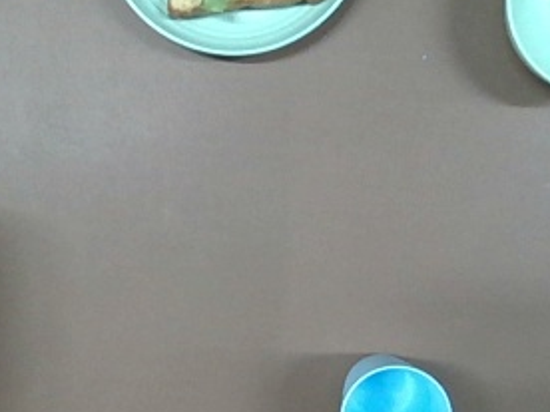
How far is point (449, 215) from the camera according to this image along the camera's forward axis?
611mm

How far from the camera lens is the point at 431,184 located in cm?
61.0

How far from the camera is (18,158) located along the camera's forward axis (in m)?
0.611

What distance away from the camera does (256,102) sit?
609 millimetres

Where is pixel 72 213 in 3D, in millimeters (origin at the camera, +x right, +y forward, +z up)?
(-162, 612, -7)

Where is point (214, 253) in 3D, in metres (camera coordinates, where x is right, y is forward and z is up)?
(-0.049, 0.612, -0.039)

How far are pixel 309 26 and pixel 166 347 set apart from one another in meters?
0.272

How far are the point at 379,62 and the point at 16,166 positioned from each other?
0.296 meters

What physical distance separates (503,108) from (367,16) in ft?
0.411

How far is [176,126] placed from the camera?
61.0 centimetres

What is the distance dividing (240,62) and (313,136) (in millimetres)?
80

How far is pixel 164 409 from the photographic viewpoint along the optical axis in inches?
24.26

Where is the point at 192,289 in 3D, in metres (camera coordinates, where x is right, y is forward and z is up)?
(-0.067, 0.613, -0.068)

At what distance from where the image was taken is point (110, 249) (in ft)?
2.009

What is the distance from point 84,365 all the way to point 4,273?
0.098m

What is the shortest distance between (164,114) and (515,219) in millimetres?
285

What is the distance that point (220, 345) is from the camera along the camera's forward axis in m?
0.615

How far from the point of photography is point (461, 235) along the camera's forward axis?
2.005 ft
